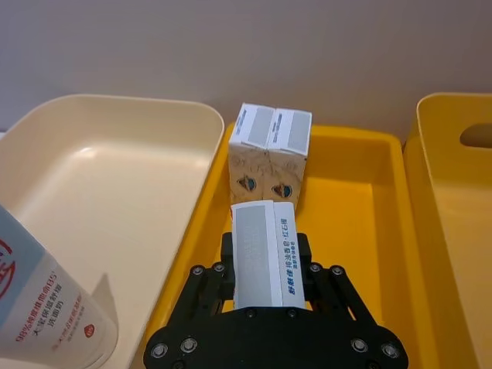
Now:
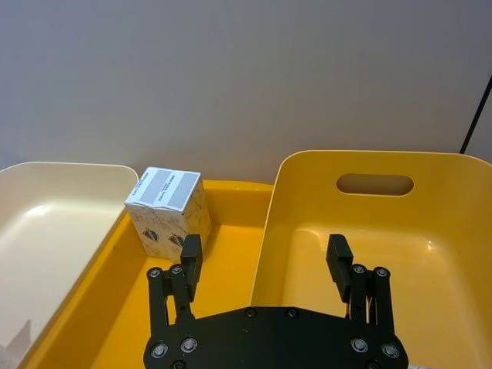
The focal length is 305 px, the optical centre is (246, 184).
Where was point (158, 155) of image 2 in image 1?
[247, 92]
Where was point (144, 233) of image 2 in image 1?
[238, 181]
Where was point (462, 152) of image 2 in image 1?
out of view
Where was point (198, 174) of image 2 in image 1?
[310, 114]
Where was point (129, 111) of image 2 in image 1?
[226, 32]
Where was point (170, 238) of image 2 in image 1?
[274, 188]
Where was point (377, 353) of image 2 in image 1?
on the gripper
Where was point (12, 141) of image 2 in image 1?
[61, 67]
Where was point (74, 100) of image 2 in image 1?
[156, 14]
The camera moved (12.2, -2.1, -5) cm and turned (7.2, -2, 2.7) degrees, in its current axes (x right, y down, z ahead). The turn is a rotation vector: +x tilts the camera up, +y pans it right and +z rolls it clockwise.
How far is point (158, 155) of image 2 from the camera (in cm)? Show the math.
Match in image 1: (247, 92)
Lens distortion: small
With the camera's turn undone = (247, 92) rotated by (-7.2, 2, -2.7) degrees = (254, 132)
Disparity in x = 254 - 158 = 96 px
Pixels from centre = 254 - 246 = 8 px
Depth = (focal length · move right - pixels from centre · move ahead) / disparity = (305 · 12.2 - 8 · (-5)) / 96 = (3721 - (-40)) / 96 = 3761 / 96 = 39.2 cm
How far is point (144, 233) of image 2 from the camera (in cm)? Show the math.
Match in image 1: (238, 181)
Lens distortion: small
With the camera's turn undone = (238, 181) rotated by (-7.2, 2, -2.7) degrees = (249, 220)
Disparity in x = 249 - 144 = 105 px
Pixels from centre = 249 - 246 = 3 px
Depth = (focal length · move right - pixels from centre · move ahead) / disparity = (305 · 12.2 - 3 · (-5)) / 105 = (3721 - (-15)) / 105 = 3736 / 105 = 35.6 cm
